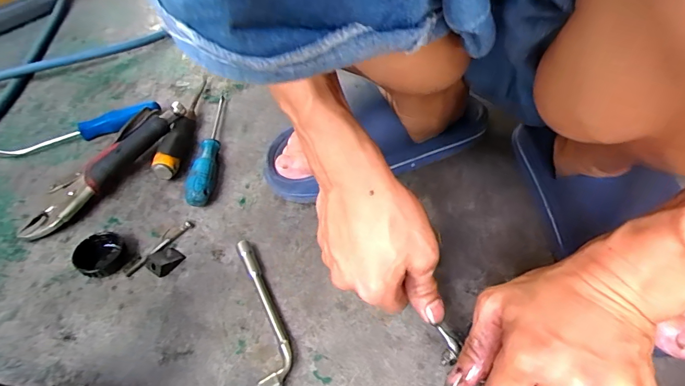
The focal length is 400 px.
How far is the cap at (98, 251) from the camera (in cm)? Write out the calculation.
Edge pixels: (72, 252), (124, 252)
Real size parallel to the image plane ≈ 5.1 cm
Apparent size = 124 - 72 = 52 px
Distance from the camera = focal length · real size / apparent size = 400 · 5.1 / 52 = 39.2 cm
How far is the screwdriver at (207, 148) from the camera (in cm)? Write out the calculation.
Edge pixels: (224, 97), (187, 203)
Real size parallel to the image plane ≈ 13.8 cm
Apparent size = √((224 - 187)² + (203 - 97)²) = 112 px
Distance from the camera = focal length · real size / apparent size = 400 · 13.8 / 112 = 49.3 cm
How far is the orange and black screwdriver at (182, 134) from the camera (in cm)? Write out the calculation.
Edge pixels: (207, 80), (153, 172)
Real size parallel to the image plane ≈ 13.7 cm
Apparent size = √((207 - 153)² + (172 - 80)²) = 107 px
Distance from the camera = focal length · real size / apparent size = 400 · 13.7 / 107 = 51.2 cm
